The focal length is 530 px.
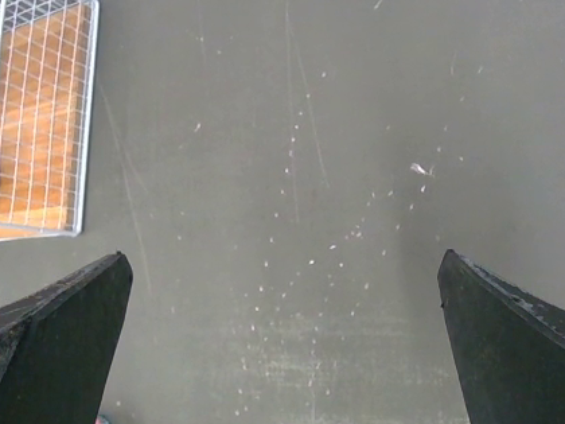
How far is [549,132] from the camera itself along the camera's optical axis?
25.4 cm

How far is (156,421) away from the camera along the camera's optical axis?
1.147 feet

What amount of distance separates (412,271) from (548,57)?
0.424 feet

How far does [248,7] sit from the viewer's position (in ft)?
1.18

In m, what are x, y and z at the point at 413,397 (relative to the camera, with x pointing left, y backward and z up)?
(-0.067, -0.270, -0.095)

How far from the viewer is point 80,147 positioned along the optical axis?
41.8 cm

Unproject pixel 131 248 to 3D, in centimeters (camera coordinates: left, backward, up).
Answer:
(10.9, -38.3, -2.6)

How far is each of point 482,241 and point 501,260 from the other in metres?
0.01

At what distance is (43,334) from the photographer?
9.9 cm

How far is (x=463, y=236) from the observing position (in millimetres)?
269

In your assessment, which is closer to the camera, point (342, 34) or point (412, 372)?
point (412, 372)

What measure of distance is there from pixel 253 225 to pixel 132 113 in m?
0.14

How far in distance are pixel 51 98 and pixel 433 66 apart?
311 mm

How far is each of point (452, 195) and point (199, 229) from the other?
166 mm

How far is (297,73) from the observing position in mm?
332

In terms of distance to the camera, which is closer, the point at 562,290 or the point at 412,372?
the point at 562,290

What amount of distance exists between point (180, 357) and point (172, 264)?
0.06 metres

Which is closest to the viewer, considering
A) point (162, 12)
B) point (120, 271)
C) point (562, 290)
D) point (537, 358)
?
point (537, 358)

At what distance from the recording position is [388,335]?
11.08 inches

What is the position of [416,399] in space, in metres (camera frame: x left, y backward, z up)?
(-0.068, -0.270, -0.095)

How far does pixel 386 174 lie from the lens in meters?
0.29

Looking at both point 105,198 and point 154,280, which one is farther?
point 105,198

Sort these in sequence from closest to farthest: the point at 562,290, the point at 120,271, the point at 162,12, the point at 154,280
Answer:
the point at 120,271 < the point at 562,290 < the point at 154,280 < the point at 162,12
